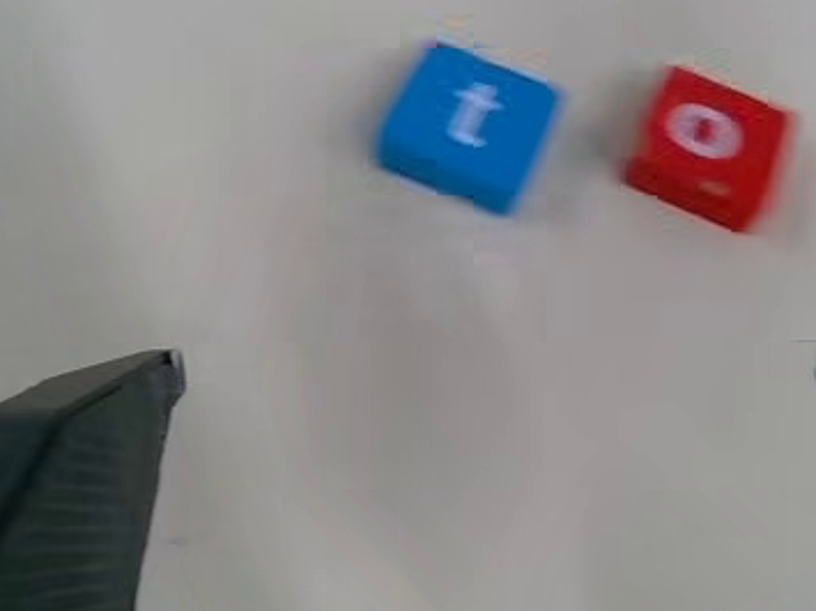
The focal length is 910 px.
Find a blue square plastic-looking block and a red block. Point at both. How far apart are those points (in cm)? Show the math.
Blue square plastic-looking block: at (465, 132), depth ≈ 18.0 cm
Red block: at (711, 145), depth ≈ 18.7 cm
Gap across the image ≈ 5.1 cm
Depth gap = 18.7 − 18.0 = 0.7 cm
Total distance = √(gap across the image² + depth gap²) = √(5.1² + 0.7²) = 5.1 cm
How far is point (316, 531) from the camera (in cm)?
14.7
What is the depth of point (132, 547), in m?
0.089
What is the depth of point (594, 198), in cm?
18.8
